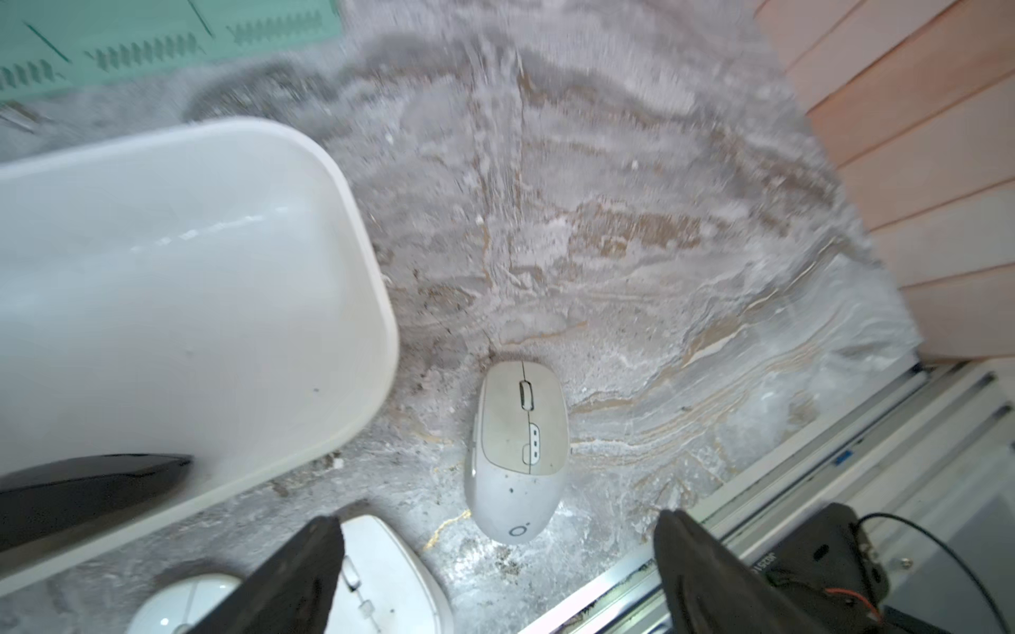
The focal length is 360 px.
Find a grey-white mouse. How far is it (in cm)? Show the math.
Position in the image: (516, 474)
Edge pixels: (471, 443), (567, 462)
Size in pixels = √((567 − 471)² + (462 − 443)²) = 98 px
True size ≈ 6.1 cm
Distance from the camera = focal length × true size ÷ size in pixels = 360 × 6.1 ÷ 98 = 22.4 cm
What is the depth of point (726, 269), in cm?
30.1
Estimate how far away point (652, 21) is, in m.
0.322
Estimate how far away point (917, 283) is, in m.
0.362
